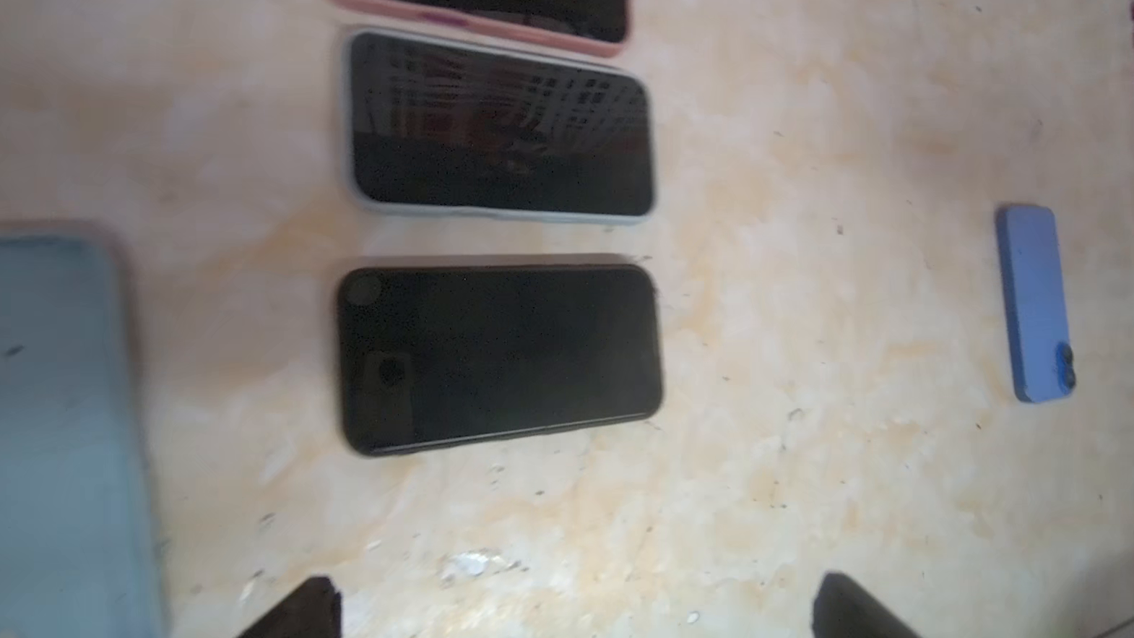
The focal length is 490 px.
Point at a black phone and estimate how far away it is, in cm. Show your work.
Position in the image: (476, 352)
Endpoints: (339, 363), (659, 346)
Size in pixels = √((659 - 339)² + (363 - 346)²) = 320 px
Physical size ≈ 14.8 cm
Distance from the camera = focal length × physical size / size in pixels = 490 × 14.8 / 320 = 22.7 cm
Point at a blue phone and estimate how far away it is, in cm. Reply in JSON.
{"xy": [1030, 256], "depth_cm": 38.5}
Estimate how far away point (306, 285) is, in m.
0.203
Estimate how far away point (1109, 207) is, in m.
0.451
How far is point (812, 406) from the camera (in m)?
0.300
